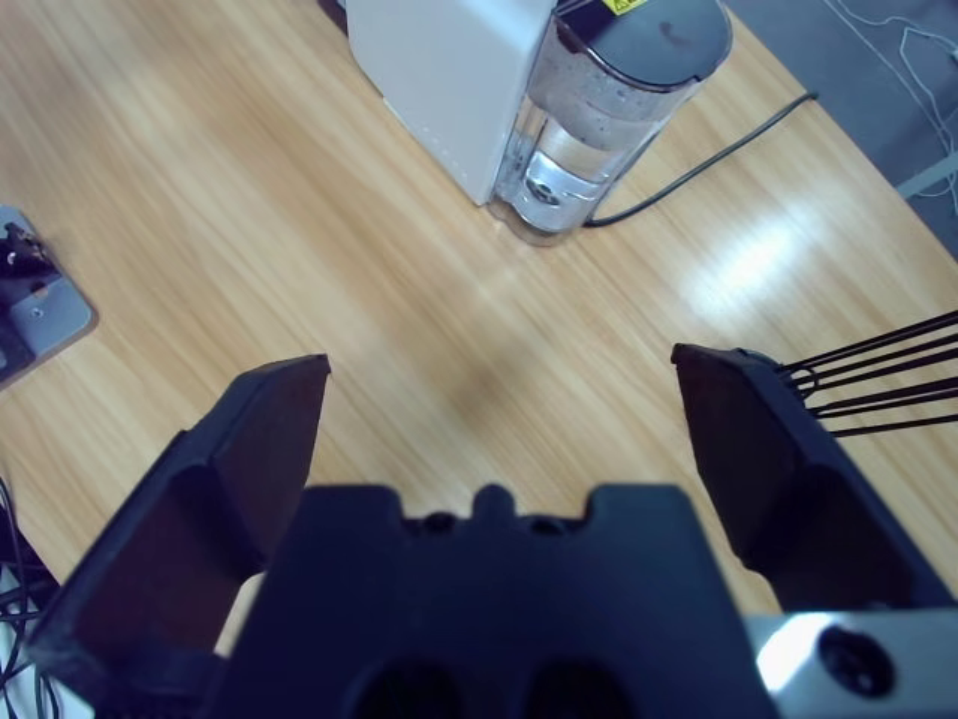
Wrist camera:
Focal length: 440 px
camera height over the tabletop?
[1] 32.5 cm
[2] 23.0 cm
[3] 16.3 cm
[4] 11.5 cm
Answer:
[1] 32.5 cm
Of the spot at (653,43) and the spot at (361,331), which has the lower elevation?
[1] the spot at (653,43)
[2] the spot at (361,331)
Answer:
[2] the spot at (361,331)
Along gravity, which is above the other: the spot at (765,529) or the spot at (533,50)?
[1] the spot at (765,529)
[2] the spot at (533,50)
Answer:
[1] the spot at (765,529)
